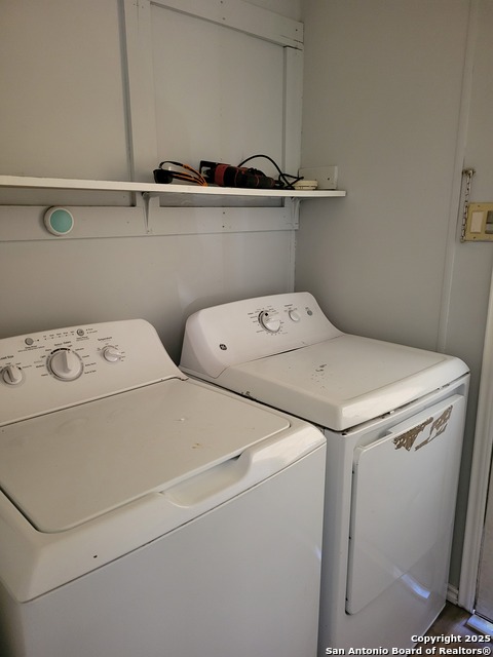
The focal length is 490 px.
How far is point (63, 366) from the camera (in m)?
1.24
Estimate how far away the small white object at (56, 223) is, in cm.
134.9
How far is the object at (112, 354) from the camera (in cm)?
133.5
